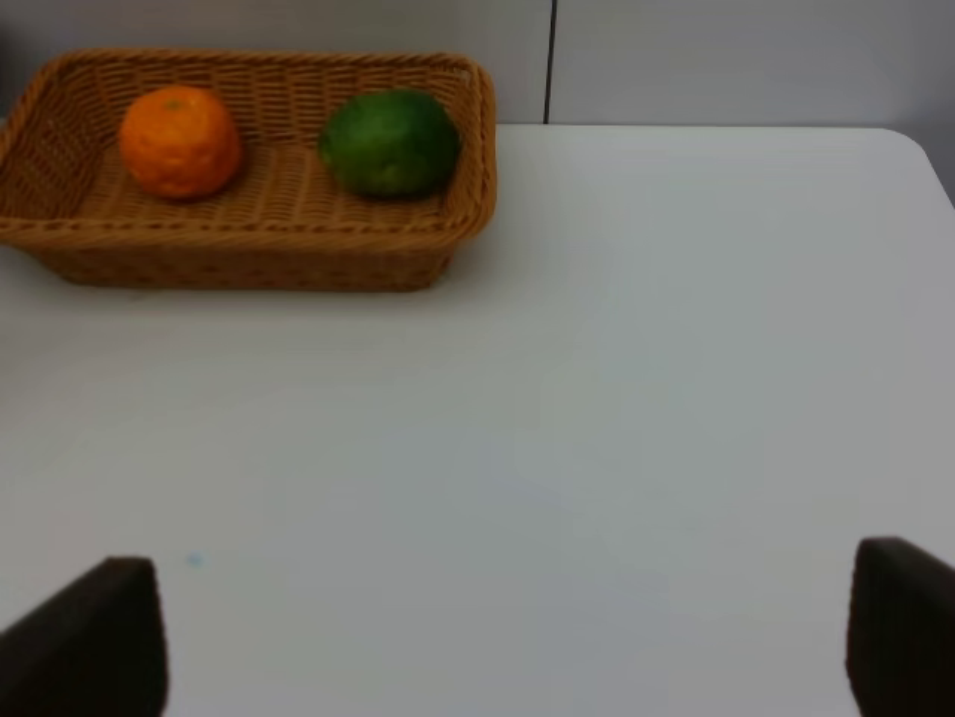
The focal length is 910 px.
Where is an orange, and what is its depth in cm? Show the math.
Location: (181, 148)
Edges: (180, 85), (180, 197)
Size in the image = 197 − 85 = 112 px
True size ≈ 7.2 cm
Distance from the camera = focal length × true size ÷ size in the image = 910 × 7.2 ÷ 112 = 58.5 cm
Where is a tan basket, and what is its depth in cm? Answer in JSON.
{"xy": [284, 230], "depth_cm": 48.7}
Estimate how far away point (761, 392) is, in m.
0.496
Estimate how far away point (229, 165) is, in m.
0.585
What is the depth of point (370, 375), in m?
0.500
